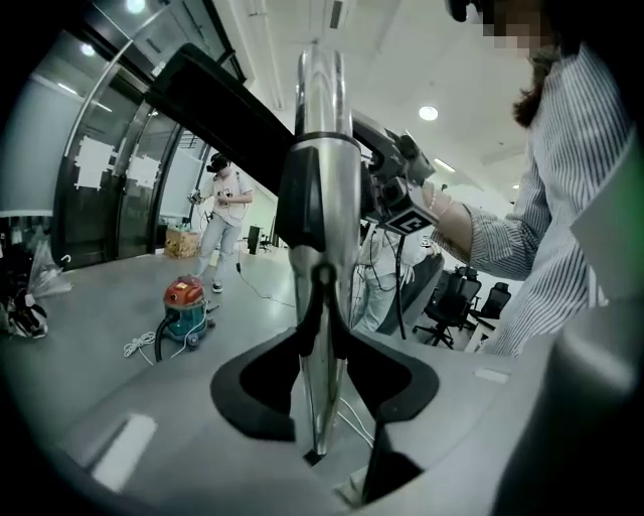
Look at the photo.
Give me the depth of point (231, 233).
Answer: About 1.70 metres
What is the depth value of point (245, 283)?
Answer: About 2.20 metres
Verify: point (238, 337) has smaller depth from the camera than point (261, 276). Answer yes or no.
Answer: Yes
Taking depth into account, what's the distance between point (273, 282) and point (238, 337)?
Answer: About 1.59 metres
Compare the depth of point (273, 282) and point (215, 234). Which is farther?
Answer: Point (273, 282)
